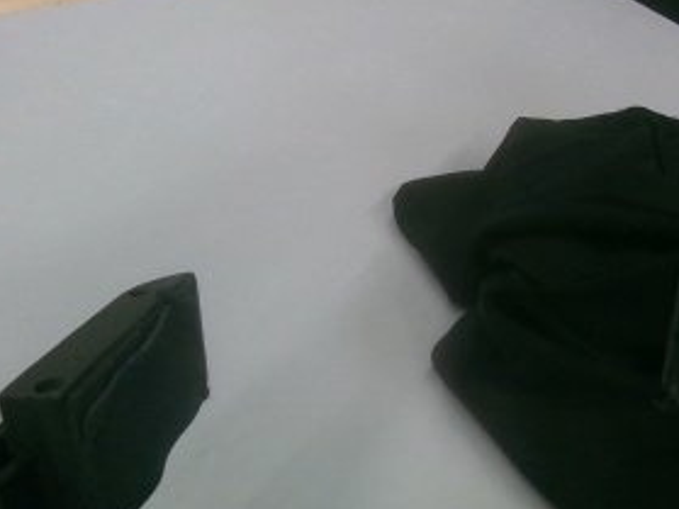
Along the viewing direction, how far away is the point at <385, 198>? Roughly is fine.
25 cm.
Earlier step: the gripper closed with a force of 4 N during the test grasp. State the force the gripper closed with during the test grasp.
4 N
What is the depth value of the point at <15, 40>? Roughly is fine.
28 cm.
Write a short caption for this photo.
A dark gripper finger reaches over a pale surface beside a crumpled black cloth.
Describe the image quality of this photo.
The photo is soft and slightly grainy, with little detail in the darkest areas.
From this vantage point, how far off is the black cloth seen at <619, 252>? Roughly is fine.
17 cm.
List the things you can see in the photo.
A black gripper finger, a crumpled piece of dark fabric and a pale, plain surface are in view.
